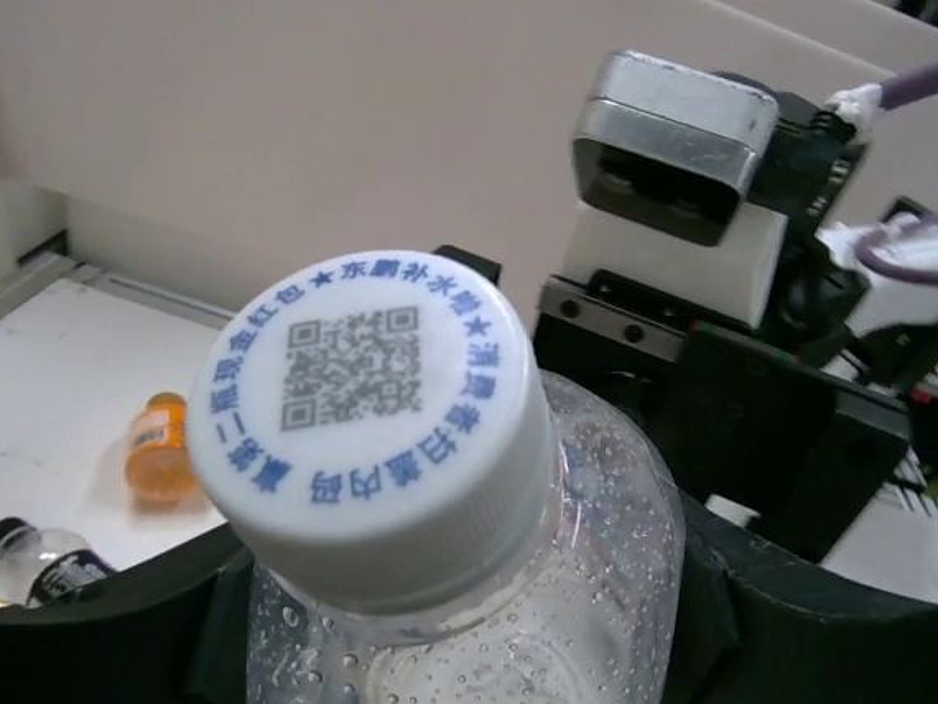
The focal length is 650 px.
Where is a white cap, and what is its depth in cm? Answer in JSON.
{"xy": [377, 397], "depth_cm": 6.6}
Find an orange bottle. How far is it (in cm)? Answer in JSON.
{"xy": [158, 449], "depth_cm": 54.9}
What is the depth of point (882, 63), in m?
0.594
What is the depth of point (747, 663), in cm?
6.7
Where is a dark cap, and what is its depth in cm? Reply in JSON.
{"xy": [5, 533], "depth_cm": 48.7}
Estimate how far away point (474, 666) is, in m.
0.079
